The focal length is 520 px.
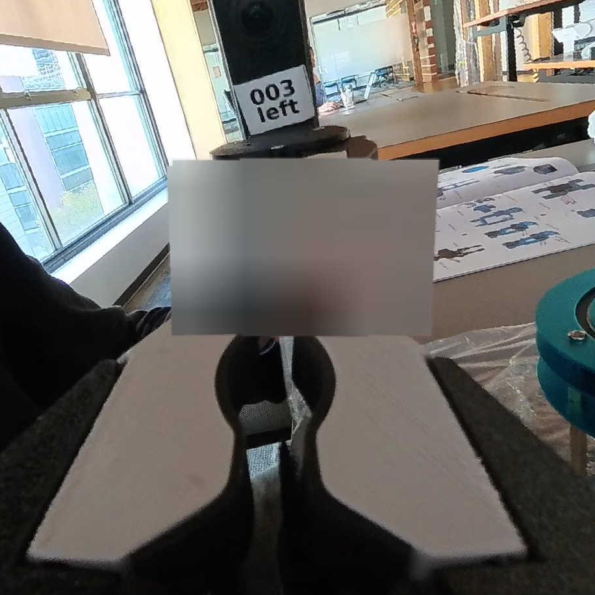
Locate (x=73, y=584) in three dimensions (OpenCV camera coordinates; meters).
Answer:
(-0.026, 0.033, 0.059)

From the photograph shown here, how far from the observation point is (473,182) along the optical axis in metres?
0.705

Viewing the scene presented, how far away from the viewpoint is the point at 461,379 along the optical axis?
0.091 meters

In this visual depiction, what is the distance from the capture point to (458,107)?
65.53 inches

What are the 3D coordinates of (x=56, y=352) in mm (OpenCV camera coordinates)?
(-197, 45, 419)

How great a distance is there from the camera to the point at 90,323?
44.7cm

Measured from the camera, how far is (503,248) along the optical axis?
50.6 cm

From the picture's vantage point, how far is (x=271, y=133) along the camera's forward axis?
0.961 ft

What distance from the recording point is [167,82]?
4795mm

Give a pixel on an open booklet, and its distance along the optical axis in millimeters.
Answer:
(536, 215), 567 millimeters

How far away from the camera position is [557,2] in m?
3.558
